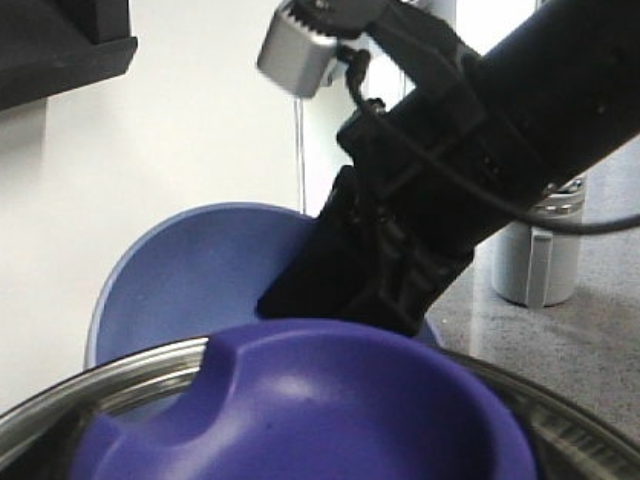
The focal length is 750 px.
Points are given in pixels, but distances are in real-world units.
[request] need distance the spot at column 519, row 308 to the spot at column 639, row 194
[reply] 416 millimetres
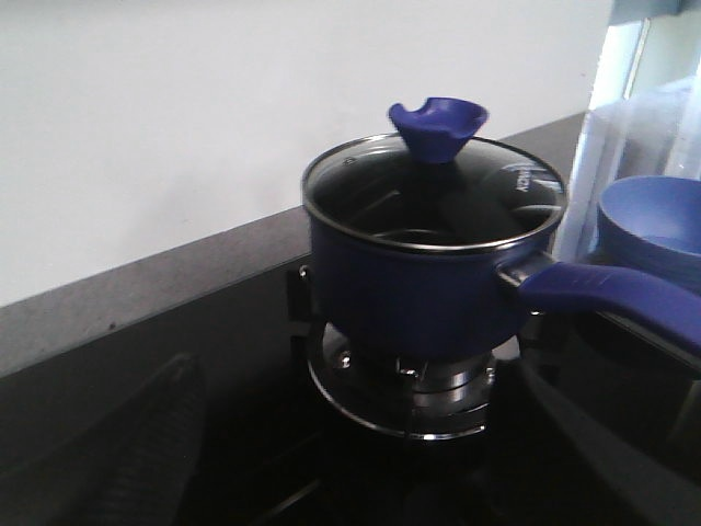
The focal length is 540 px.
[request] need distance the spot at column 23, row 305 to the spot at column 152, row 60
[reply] 243 millimetres
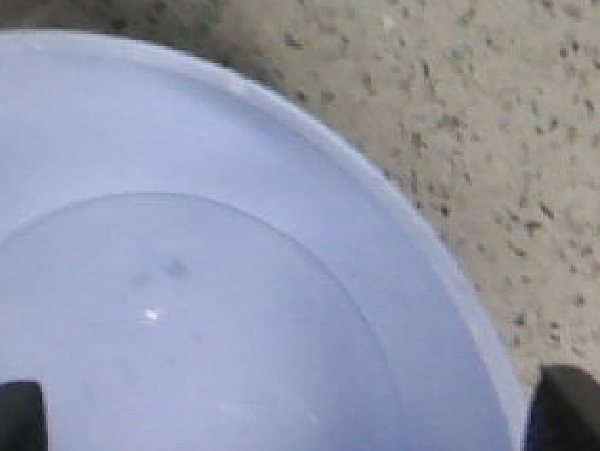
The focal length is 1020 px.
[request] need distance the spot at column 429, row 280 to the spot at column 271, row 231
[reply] 62 millimetres
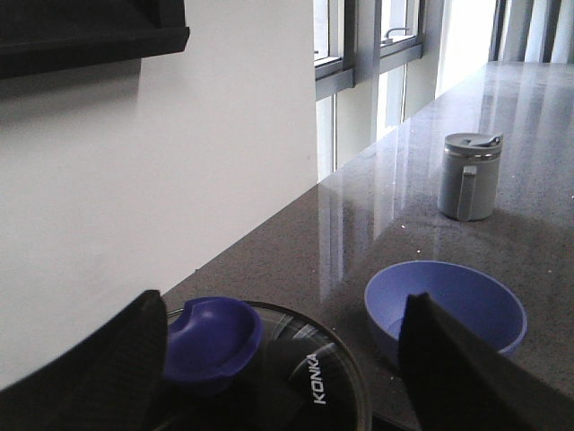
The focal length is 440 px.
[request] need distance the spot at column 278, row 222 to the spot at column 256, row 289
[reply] 182 millimetres
